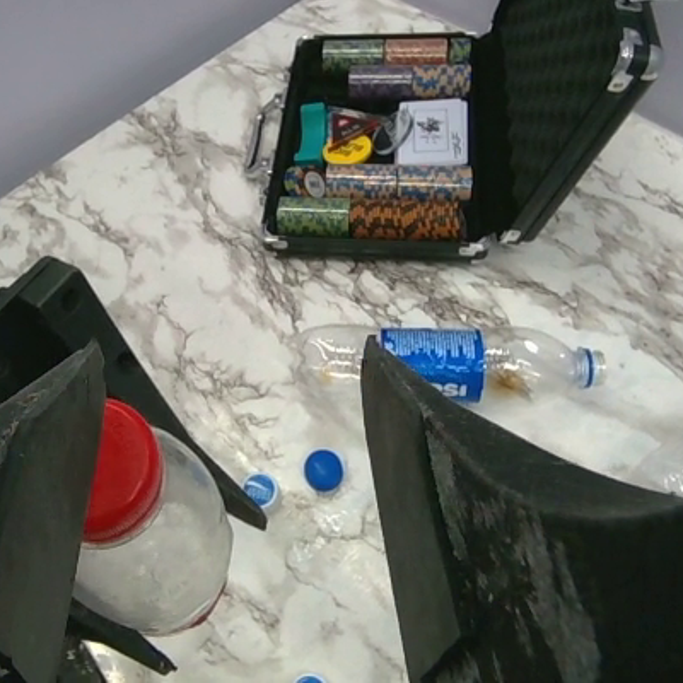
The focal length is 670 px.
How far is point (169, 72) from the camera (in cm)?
86.0
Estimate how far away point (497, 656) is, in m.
0.07
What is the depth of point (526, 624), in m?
0.06
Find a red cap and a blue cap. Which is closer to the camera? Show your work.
Red cap: pixel (127, 485), depth ≈ 15.4 cm
Blue cap: pixel (325, 468), depth ≈ 51.7 cm
Compare the depths: 15.4 < 51.7
Closer to the camera: red cap
